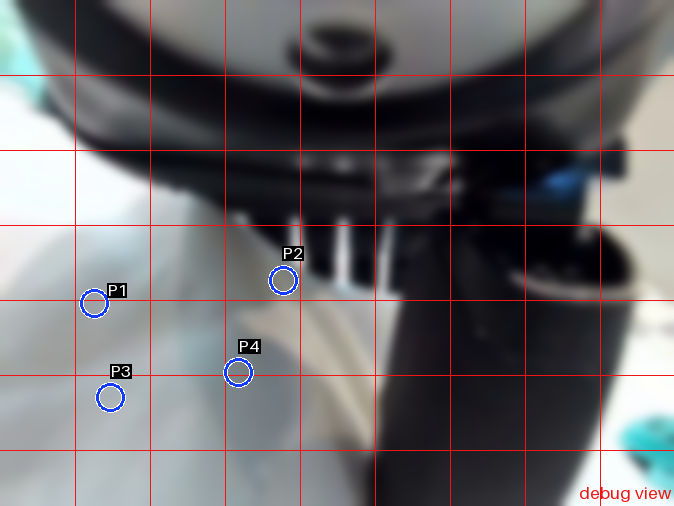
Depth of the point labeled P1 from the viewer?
0.105 m.
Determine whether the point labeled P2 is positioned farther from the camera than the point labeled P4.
Yes.
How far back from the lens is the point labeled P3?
0.088 m.
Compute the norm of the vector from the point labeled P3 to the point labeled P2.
0.065 m.
